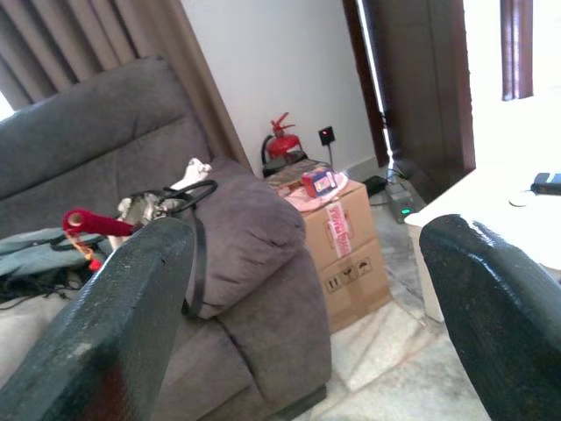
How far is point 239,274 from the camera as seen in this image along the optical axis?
0.67 meters

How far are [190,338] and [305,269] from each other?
0.27 m

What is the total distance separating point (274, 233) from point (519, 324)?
2.063 feet

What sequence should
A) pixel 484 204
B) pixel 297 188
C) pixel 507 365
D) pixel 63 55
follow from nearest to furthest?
pixel 507 365, pixel 484 204, pixel 297 188, pixel 63 55

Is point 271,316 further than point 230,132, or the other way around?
point 230,132

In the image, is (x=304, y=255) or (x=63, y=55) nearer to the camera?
(x=304, y=255)

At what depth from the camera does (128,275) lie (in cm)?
6.7

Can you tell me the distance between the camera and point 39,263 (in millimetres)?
794

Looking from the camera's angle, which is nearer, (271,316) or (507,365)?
(507,365)

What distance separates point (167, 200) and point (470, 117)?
2.756 ft

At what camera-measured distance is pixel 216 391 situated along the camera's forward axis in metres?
0.74

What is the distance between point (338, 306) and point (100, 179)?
79.7 cm

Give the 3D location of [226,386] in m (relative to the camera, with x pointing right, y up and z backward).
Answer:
(-0.116, -0.375, -0.753)

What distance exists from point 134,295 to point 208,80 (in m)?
1.40

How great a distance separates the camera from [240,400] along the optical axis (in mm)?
807

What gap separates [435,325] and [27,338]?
0.99m

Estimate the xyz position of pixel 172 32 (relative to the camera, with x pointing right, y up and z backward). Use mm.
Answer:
(-401, 649, -1305)

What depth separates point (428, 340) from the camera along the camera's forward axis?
0.98 m

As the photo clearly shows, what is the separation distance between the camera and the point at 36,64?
1.22 meters

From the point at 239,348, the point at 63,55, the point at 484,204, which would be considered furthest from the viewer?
the point at 63,55

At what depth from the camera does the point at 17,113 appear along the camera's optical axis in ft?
3.48

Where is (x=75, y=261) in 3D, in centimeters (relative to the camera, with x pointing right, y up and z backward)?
(-46.9, -11.9, -81.0)

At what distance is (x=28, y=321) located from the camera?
0.70 metres
